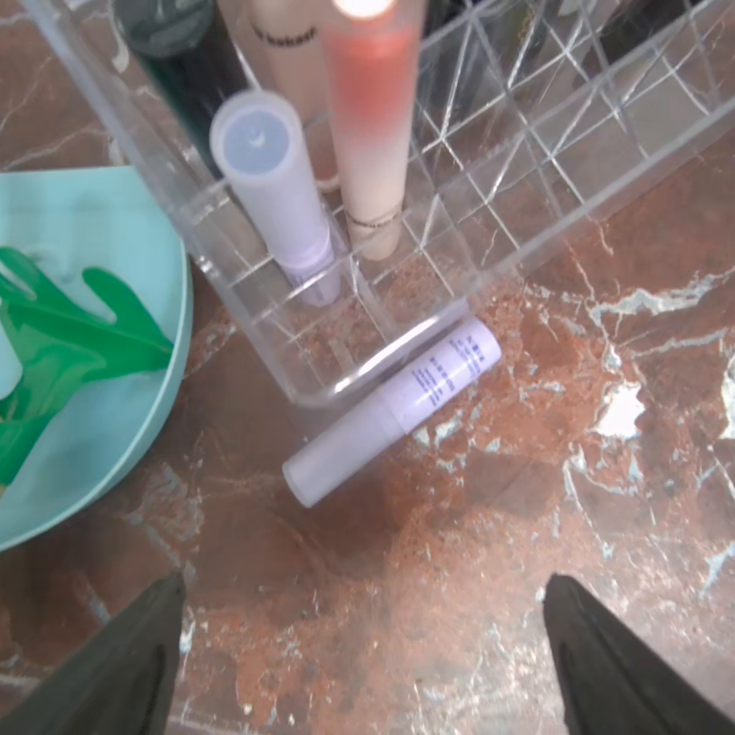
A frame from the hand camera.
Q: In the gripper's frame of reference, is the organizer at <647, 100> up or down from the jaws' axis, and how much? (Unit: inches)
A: 4.0 inches up
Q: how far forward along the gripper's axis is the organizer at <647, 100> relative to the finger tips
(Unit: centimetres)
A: about 12.0 centimetres
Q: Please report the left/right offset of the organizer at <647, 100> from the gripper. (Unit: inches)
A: 4.3 inches to the right
